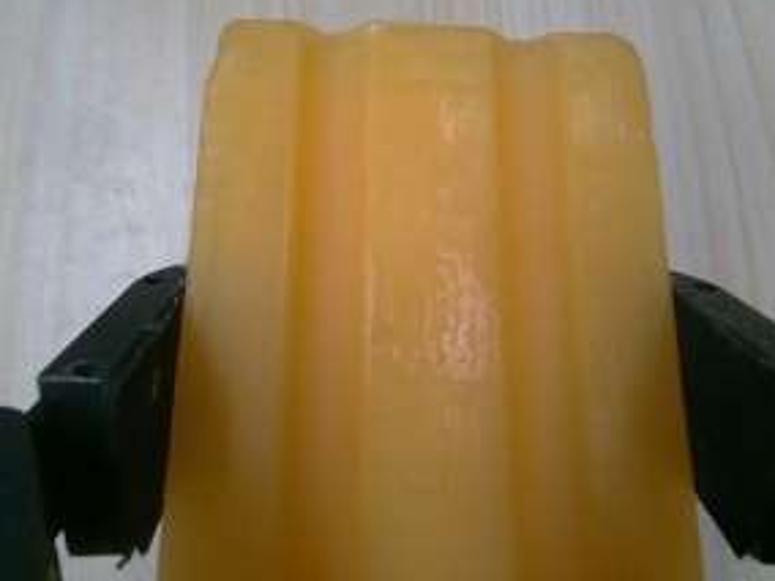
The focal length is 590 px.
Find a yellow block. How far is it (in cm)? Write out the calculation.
Pixel: (429, 432)
Endpoints: (186, 301), (669, 301)
Span in pixels = 669 − 186 = 483 px
True span ≈ 6.6 cm
Depth = focal length × true span / span in pixels = 590 × 6.6 / 483 = 8.1 cm
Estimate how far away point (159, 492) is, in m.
0.08
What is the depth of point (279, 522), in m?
0.07
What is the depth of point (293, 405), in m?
0.08
